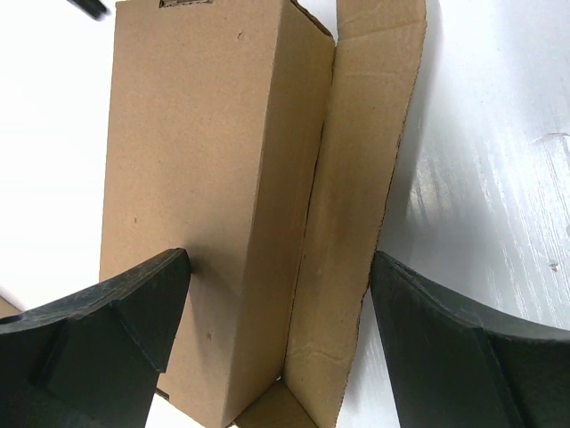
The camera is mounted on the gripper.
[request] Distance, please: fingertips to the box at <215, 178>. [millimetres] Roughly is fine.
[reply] ~41 mm
